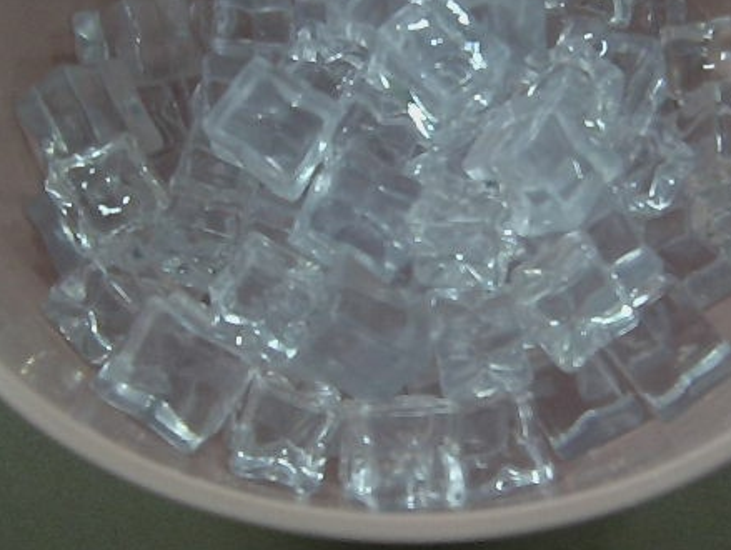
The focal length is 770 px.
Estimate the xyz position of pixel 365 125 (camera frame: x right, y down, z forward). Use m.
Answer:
(0.000, -0.037, 0.189)

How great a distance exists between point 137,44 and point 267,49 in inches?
1.29

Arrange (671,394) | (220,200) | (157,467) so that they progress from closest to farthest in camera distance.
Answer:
(157,467)
(671,394)
(220,200)

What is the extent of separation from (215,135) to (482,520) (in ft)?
0.388

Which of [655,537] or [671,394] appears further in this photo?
[655,537]

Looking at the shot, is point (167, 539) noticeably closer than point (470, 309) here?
No

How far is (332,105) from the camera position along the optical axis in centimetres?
19.2

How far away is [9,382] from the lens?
0.118 m

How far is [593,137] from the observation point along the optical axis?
0.179 m

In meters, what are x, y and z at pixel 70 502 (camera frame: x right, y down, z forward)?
(-0.076, 0.058, 0.206)

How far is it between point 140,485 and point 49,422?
0.017 m

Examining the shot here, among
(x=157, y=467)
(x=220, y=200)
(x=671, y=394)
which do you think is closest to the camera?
(x=157, y=467)

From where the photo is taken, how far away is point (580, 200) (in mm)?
175

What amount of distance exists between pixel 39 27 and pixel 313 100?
0.225 ft

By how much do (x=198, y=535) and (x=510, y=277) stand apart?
103 millimetres

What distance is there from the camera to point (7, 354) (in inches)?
5.00

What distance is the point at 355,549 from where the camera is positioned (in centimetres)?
19.9

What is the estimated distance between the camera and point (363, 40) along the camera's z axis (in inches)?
7.72

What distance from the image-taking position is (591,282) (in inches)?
6.62

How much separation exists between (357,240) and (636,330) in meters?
0.065

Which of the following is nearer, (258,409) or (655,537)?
(258,409)

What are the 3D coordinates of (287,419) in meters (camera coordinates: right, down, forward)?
(-0.016, 0.029, 0.161)

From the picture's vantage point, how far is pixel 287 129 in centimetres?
18.9
